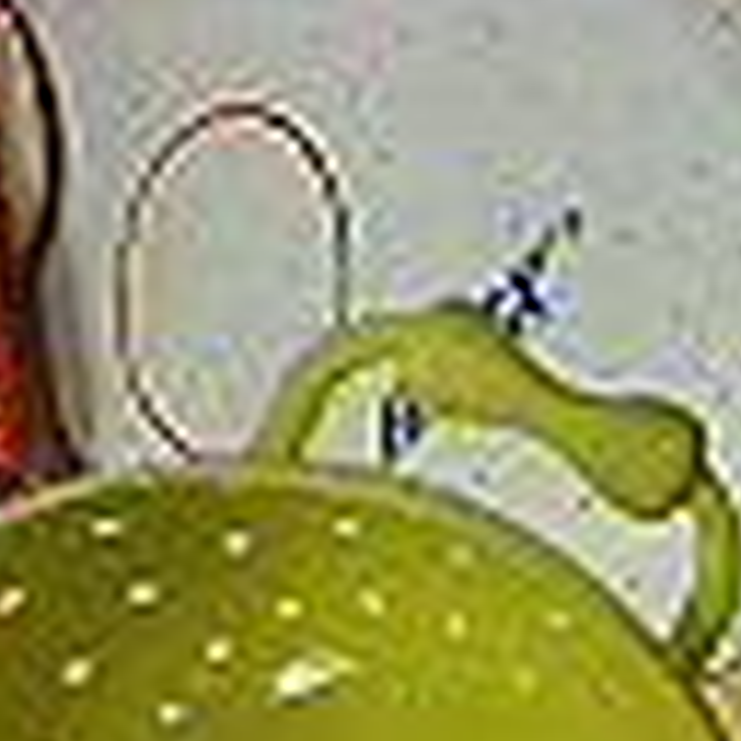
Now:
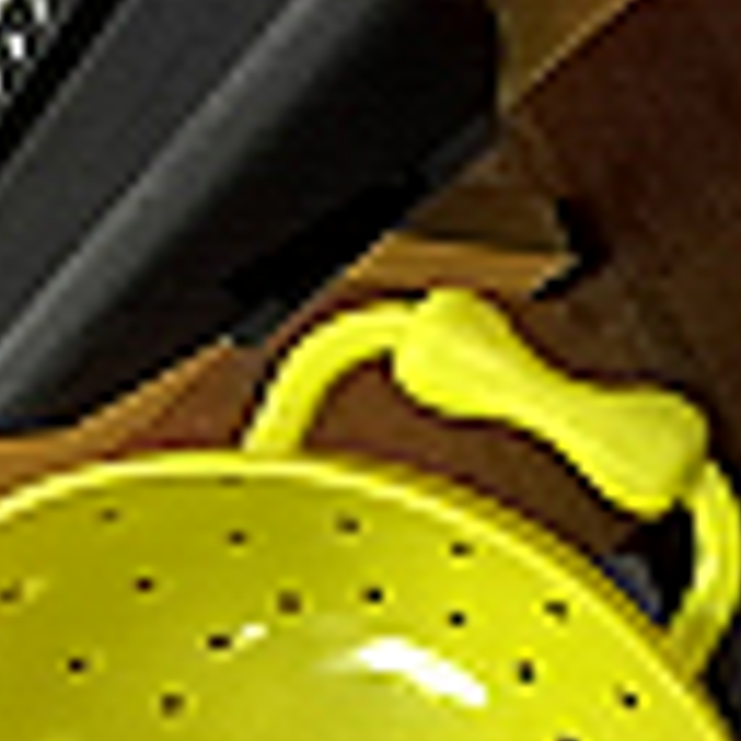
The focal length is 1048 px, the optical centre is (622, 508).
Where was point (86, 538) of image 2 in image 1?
moved
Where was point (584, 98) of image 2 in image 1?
hidden
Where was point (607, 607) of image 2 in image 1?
moved
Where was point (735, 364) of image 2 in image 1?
out of view
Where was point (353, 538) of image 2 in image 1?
moved
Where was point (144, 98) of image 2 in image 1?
out of view
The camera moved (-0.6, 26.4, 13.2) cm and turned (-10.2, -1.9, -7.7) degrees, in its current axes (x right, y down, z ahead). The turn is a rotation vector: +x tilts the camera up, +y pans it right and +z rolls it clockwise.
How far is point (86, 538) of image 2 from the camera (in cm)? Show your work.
Match in image 1: it moved, so can't triangulate
Depth by eye ≈ 15.5 cm
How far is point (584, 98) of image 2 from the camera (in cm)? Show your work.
Match in image 1: hidden, so can't triangulate
Depth by eye ≈ 109.3 cm
